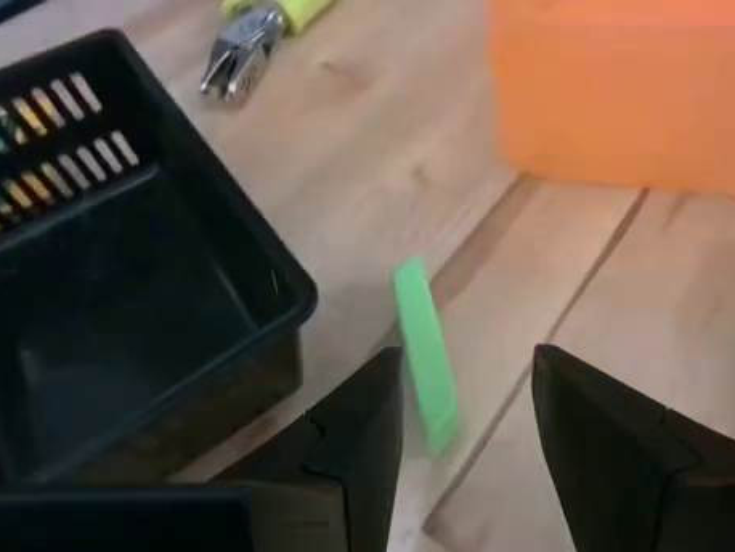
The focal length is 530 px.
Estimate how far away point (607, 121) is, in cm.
18.0
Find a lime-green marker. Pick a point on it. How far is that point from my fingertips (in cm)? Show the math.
Where the fingertips would meet: at (482, 378), depth ≈ 10.9 cm
Lime-green marker: at (427, 373), depth ≈ 14.1 cm
Forward = object depth - fingertip depth = 14.1 - 10.9 = 3.2 cm
Right of the fingertips ≈ -1.1 cm
Down from the fingertips ≈ 0.4 cm
Distance = sqrt(forward^2 + right^2 + down^2) = sqrt(3.2^2 + (-1.1)^2 + 0.4^2) = 3.4 cm
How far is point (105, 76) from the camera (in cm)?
19.2
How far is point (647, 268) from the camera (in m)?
0.180
